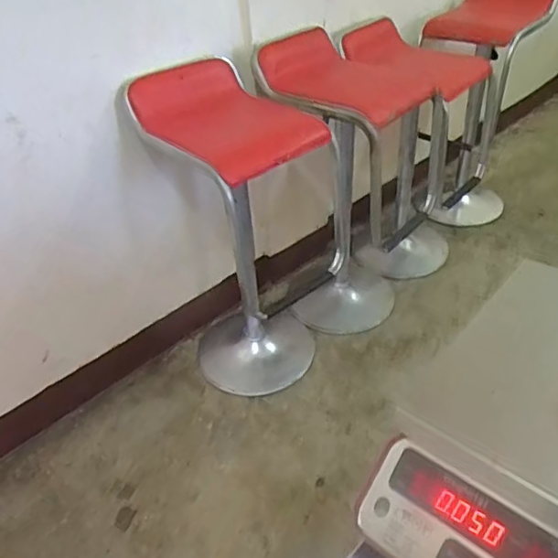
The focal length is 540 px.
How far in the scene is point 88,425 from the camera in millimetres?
1526

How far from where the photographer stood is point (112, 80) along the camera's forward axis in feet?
4.62

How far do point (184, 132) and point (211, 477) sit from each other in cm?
91.4

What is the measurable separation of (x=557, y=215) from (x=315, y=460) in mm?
1664

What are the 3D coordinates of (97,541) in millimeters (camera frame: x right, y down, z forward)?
(-424, 615, 1253)

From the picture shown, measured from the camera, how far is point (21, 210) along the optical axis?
132.9 cm

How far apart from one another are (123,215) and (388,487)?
127.2 centimetres

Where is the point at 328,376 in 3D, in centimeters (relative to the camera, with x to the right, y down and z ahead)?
(15.4, 30.1, 165.4)

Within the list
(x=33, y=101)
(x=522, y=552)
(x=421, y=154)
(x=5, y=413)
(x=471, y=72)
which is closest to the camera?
(x=522, y=552)

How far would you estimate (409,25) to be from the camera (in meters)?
2.11

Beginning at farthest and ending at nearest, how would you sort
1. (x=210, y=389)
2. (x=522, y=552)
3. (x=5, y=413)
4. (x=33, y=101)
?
(x=210, y=389), (x=5, y=413), (x=33, y=101), (x=522, y=552)

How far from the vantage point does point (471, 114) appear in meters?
2.24

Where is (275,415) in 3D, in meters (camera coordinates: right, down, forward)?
(-0.009, 0.394, 1.546)

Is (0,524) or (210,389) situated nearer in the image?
(0,524)

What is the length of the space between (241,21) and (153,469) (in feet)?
4.22

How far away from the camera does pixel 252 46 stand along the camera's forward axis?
5.288 ft

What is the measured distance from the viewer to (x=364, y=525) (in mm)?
420

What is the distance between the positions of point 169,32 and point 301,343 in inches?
39.34

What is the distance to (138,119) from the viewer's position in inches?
55.26

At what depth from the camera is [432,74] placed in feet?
5.66

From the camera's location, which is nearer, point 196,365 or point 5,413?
point 5,413

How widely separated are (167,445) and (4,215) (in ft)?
2.38

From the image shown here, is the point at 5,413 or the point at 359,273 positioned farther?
the point at 359,273
